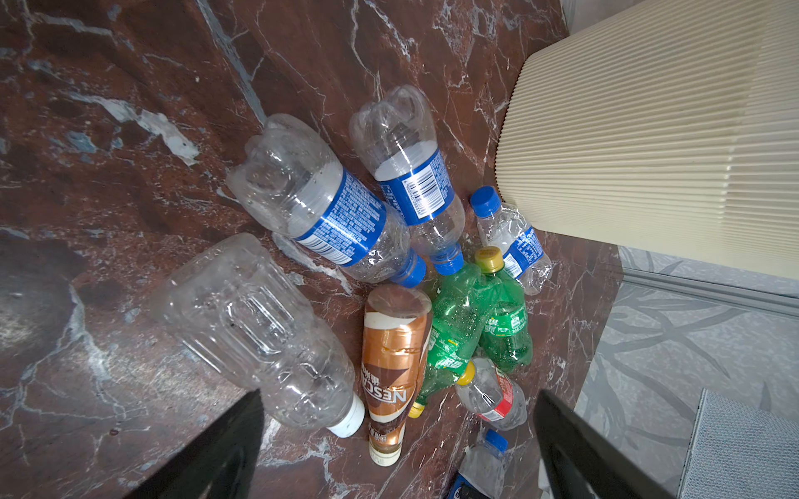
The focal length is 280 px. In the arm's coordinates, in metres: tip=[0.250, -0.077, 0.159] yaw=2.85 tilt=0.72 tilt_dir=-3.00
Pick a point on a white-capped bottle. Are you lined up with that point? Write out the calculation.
White-capped bottle: at (259, 333)
Spot straight below the gripper: (295, 316)
Error right in the image ≈ -0.020 m
Error up in the image ≈ -0.002 m
Image right, in the arm's axes = (cos(yaw), sin(yaw)) = (cos(2.85), sin(2.85)) = (-0.958, 0.287)
Image up, in the arm's axes = (-sin(yaw), cos(yaw)) = (-0.287, -0.958)
Move = error right × image right + error up × image up = -0.020 × (-0.958, 0.287) + (-0.002) × (-0.287, -0.958) = (0.020, -0.004) m
Goal = tip + move = (0.250, -0.077) + (0.020, -0.004) = (0.270, -0.081) m
Distance to move = √(0.020² + (-0.004)²) = 0.02040 m
Lined up (within 0.02 m)? 0.02040 ≥ 0.02, so no
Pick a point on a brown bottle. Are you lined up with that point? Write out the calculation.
Brown bottle: at (390, 367)
Spot straight below the gripper: (295, 316)
Error right in the image ≈ 0.074 m
Error up in the image ≈ -0.061 m
Image right, in the arm's axes = (cos(yaw), sin(yaw)) = (cos(2.85), sin(2.85)) = (-0.958, 0.287)
Image up, in the arm's axes = (-sin(yaw), cos(yaw)) = (-0.287, -0.958)
Move = error right × image right + error up × image up = 0.074 × (-0.958, 0.287) + (-0.061) × (-0.287, -0.958) = (-0.053, 0.080) m
Goal = tip + move = (0.250, -0.077) + (-0.053, 0.080) = (0.197, 0.003) m
Distance to move = √((-0.053)² + 0.080²) = 0.096 m
Lined up (within 0.02 m)? 0.096 ≥ 0.02, so no
